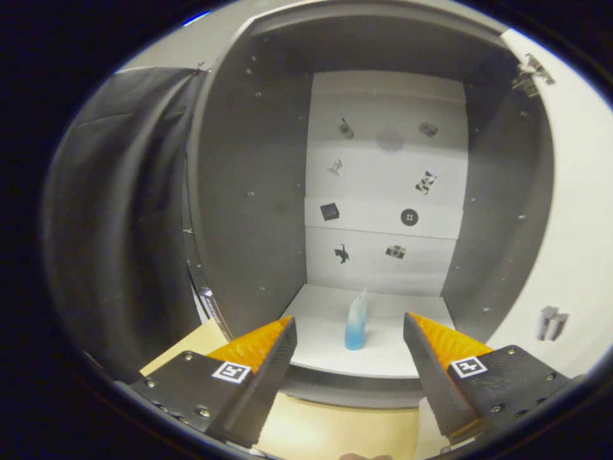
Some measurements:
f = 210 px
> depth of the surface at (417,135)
about 0.347 meters
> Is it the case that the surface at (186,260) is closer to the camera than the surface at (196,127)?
nope
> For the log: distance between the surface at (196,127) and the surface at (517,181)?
about 0.371 meters
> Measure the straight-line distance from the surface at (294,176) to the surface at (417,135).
about 0.271 meters
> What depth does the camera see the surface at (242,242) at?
about 0.265 meters
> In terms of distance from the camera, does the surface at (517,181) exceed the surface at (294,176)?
nope
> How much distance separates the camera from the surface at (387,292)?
about 0.450 meters
